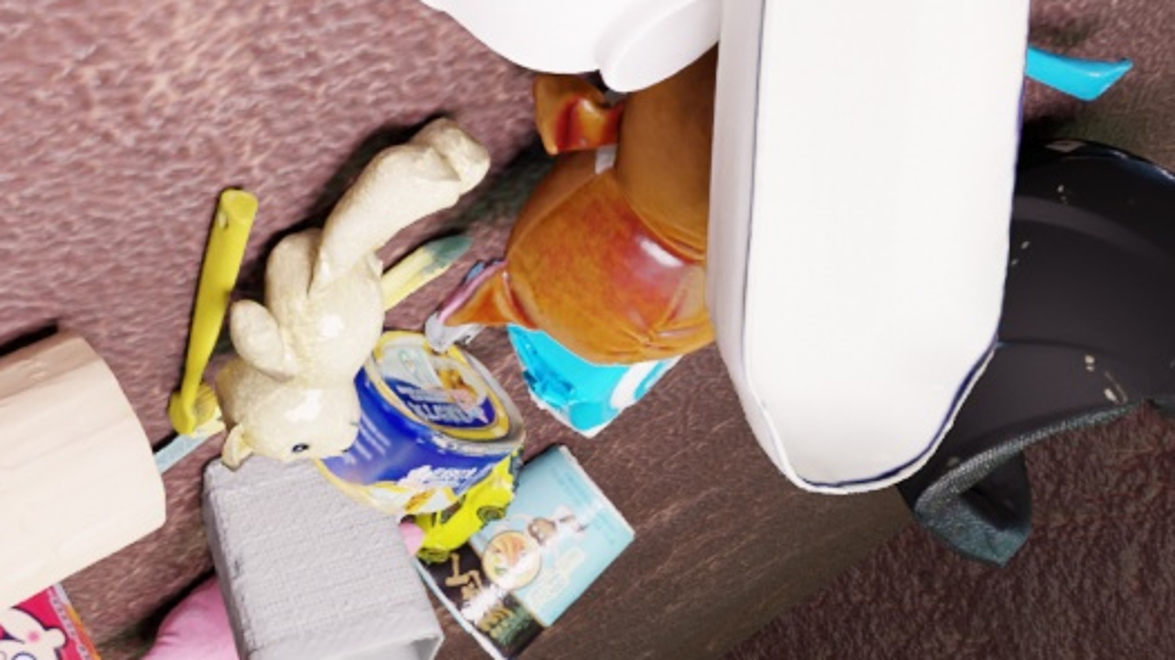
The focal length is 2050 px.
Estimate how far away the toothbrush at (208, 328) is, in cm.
78.7
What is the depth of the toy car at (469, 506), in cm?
121.3
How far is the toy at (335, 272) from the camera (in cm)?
76.5
